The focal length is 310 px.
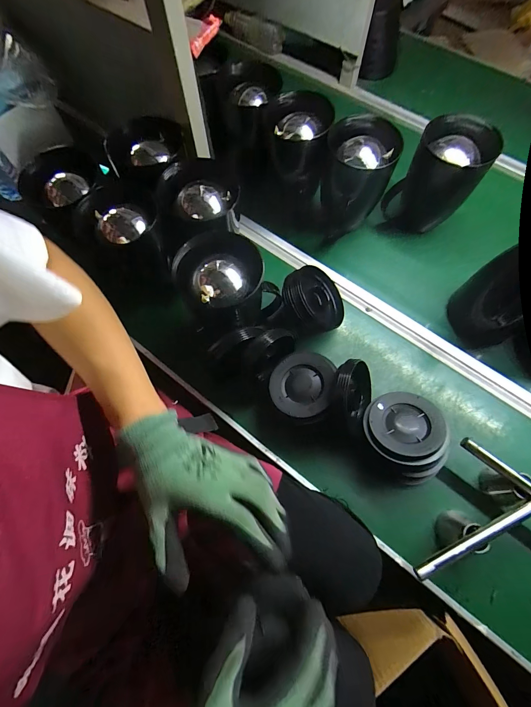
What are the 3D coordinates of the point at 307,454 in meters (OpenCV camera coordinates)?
(0.071, 0.172, 0.535)

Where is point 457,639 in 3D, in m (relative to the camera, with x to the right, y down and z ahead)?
(0.264, 0.393, 0.432)

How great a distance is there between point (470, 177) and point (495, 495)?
53.6 centimetres

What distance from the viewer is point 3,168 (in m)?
0.694

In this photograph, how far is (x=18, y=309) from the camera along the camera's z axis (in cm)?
29.3

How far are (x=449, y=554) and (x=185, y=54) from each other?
945 millimetres

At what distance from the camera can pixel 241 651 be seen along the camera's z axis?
239 mm

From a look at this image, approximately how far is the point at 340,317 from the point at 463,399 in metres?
0.266

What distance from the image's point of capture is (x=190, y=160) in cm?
51.9

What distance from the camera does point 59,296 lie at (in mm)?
278

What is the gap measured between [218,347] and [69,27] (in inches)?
28.95

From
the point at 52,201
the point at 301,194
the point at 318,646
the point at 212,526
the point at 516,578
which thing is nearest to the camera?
the point at 318,646

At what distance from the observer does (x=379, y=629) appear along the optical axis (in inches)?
18.91

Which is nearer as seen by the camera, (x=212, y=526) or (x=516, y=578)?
(x=212, y=526)

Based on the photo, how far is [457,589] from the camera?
18.37 inches

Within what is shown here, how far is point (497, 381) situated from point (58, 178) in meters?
0.854

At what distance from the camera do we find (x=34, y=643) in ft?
0.708

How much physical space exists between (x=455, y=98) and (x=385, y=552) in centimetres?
114.1

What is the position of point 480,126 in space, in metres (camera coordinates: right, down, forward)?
(0.366, -0.387, 0.536)

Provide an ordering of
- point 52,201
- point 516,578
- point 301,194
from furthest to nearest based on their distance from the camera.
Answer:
point 301,194 > point 52,201 > point 516,578

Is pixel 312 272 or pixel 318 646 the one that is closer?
pixel 318 646

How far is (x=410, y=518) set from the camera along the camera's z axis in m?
0.494

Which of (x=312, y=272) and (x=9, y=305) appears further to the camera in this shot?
(x=312, y=272)
